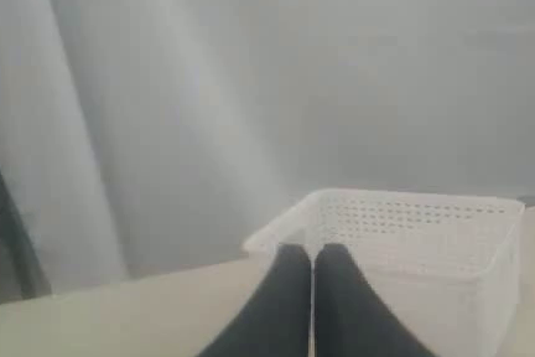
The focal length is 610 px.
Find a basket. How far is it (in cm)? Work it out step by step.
Pixel: (416, 239)
Edges: (316, 191), (517, 302)
Apparent span = √((517 - 316)² + (302 - 191)²) = 230 px
Physical span ≈ 24.2 cm
Distance = focal length · physical span / apparent span = 610 · 24.2 / 230 = 64.2 cm
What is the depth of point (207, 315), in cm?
63.4
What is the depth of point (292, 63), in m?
0.970
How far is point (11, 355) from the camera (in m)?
0.620
